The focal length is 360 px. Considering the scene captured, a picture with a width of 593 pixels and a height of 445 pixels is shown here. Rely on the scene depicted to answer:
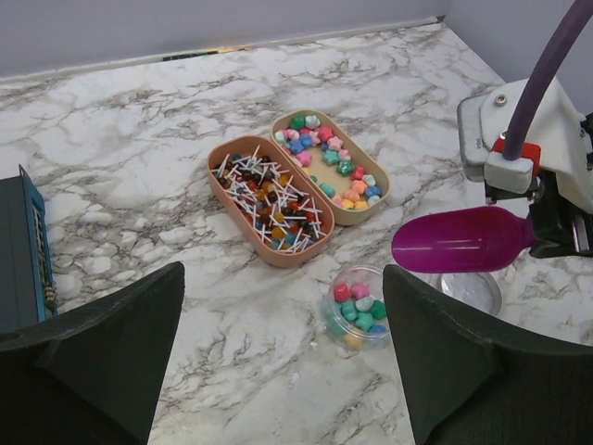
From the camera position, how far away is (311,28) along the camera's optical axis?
0.73m

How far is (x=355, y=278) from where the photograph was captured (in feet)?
1.51

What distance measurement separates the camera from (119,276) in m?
0.42

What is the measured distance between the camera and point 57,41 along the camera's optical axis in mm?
551

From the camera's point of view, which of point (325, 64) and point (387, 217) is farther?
point (325, 64)

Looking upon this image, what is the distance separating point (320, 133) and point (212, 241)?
8.94 inches

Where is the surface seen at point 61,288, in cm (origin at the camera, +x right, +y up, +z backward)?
(-26.4, -6.8, -39.9)

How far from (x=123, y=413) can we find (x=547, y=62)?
0.580 feet

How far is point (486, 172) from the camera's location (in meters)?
0.16

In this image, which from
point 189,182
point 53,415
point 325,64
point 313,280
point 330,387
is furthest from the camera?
point 325,64

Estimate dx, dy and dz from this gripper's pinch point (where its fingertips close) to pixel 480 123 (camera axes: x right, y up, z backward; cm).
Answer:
(9.8, 7.1, -3.3)

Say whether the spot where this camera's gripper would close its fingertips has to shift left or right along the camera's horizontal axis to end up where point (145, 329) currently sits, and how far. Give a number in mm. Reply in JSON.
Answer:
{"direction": "left", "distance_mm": 41}

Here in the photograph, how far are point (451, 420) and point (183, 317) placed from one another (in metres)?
0.36

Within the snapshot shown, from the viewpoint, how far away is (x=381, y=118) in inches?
24.87

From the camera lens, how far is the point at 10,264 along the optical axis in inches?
14.19

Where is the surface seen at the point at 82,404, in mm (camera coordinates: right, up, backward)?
(-48, -39, -79)

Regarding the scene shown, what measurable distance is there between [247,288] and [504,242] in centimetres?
27.5

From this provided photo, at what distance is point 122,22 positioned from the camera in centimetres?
57.1

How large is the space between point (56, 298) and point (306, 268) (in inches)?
10.96

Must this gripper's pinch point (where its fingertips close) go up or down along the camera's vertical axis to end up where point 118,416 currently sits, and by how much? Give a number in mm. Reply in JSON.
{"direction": "down", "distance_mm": 31}

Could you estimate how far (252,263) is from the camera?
452 mm

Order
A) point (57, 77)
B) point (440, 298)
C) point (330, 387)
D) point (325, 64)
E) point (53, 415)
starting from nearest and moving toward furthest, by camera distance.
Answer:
1. point (53, 415)
2. point (440, 298)
3. point (330, 387)
4. point (57, 77)
5. point (325, 64)

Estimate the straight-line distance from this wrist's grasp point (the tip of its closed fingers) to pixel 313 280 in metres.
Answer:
0.31

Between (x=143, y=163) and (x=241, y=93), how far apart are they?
21.1 centimetres

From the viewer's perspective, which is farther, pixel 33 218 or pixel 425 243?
pixel 33 218

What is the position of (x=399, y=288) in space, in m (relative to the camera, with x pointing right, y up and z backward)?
(0.035, -0.022, -0.127)

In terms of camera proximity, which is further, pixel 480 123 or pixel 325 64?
pixel 325 64
